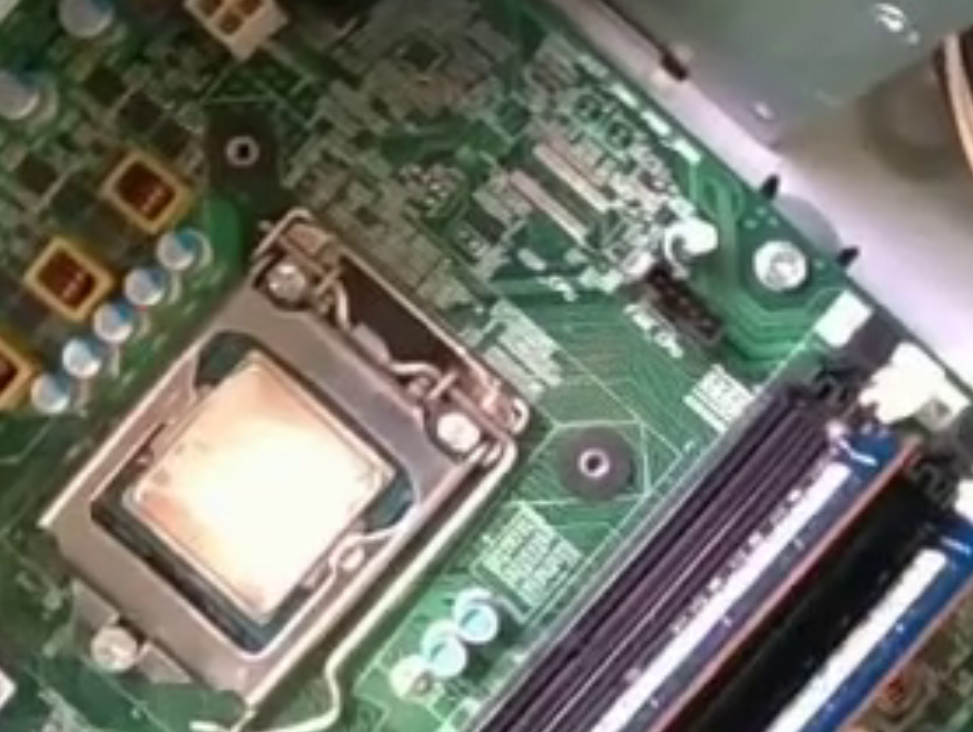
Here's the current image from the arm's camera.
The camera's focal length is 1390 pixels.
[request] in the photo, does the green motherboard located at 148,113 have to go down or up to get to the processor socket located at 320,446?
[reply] down
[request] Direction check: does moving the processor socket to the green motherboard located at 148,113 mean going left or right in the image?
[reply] left
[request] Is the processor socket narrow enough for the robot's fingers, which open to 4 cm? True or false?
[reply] false
